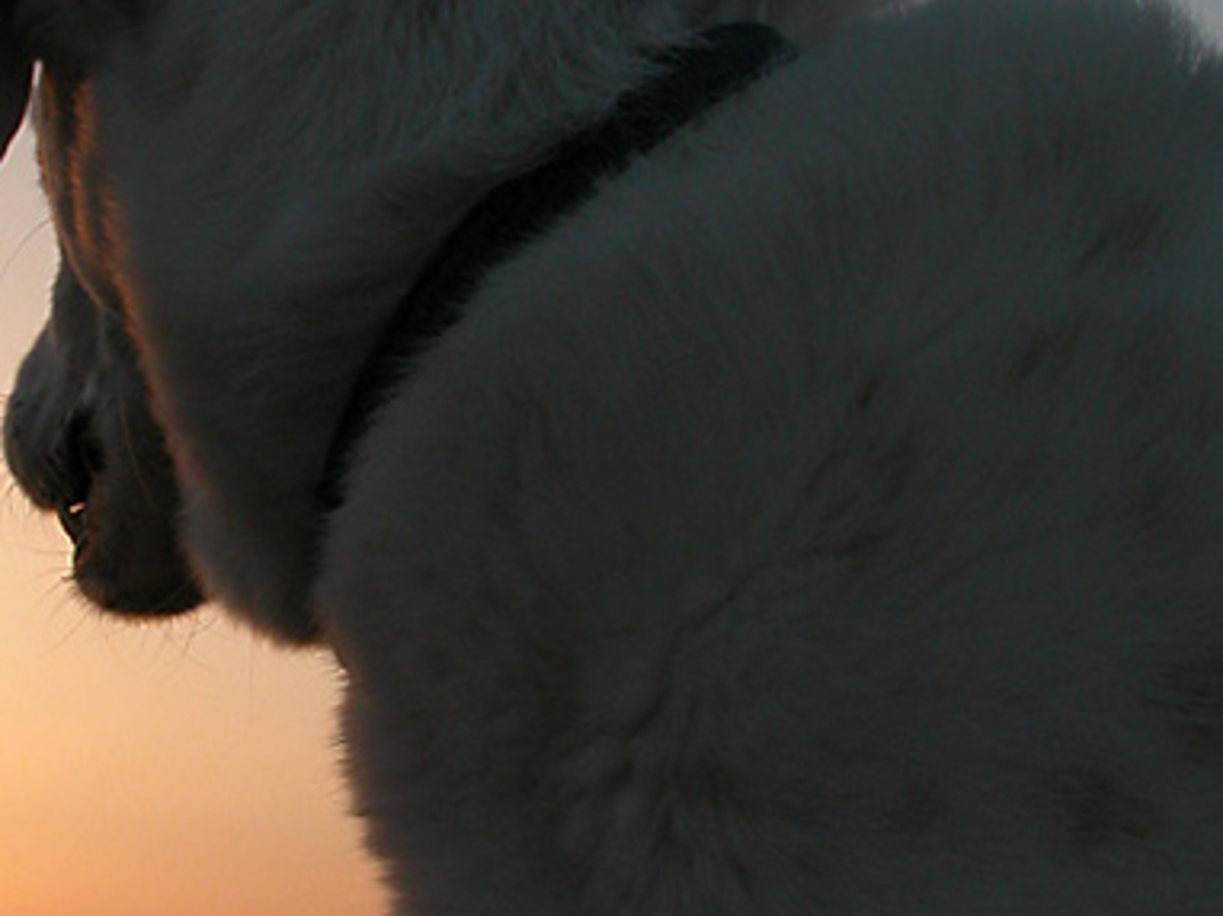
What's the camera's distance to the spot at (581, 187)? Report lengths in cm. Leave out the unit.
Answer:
77.8
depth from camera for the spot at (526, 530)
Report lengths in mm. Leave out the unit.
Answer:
729
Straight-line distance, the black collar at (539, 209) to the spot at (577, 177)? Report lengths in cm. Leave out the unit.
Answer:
1.3
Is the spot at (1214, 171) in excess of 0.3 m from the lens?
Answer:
yes
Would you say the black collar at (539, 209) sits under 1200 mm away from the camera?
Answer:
yes
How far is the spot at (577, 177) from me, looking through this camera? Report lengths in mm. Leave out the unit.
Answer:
780
